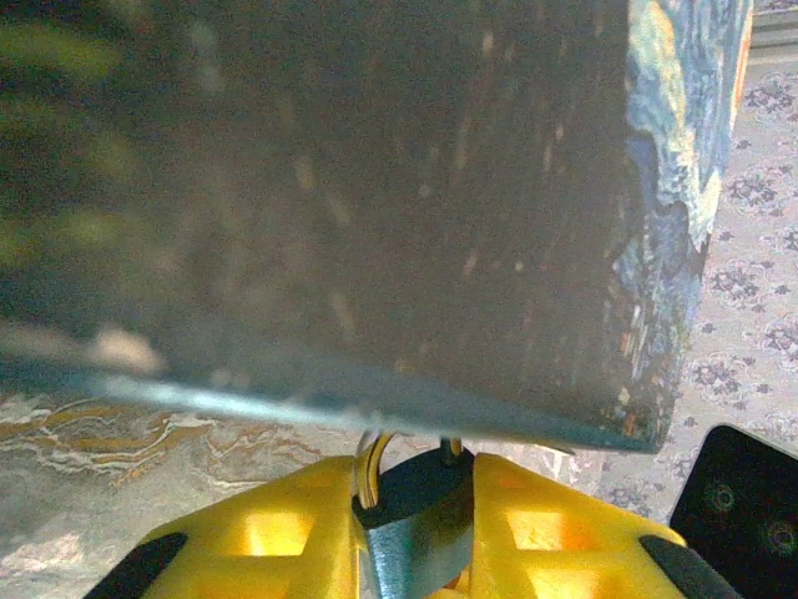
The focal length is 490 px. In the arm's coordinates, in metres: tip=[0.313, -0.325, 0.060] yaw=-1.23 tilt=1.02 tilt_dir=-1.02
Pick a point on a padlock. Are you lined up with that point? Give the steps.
Padlock: at (414, 508)
Where the gripper would land, going straight down: (412, 484)
Error right in the picture ≈ -0.008 m
Error up in the picture ≈ 0.003 m
Picture right, in the arm's axes = (cos(yaw), sin(yaw)) = (cos(-1.23), sin(-1.23)) = (0.334, -0.942)
Picture up, in the arm's axes = (-sin(yaw), cos(yaw)) = (0.942, 0.334)
Move = error right * picture right + error up * picture up = -0.008 * (0.334, -0.942) + 0.003 * (0.942, 0.334) = (0.000, 0.009) m
Target = tip + move = (0.313, -0.325) + (0.000, 0.009) = (0.313, -0.316) m
Distance to move = sqrt(0.000^2 + 0.009^2) = 0.009 m
Lined up (within 0.02 m)? 0.009 < 0.02, so yes
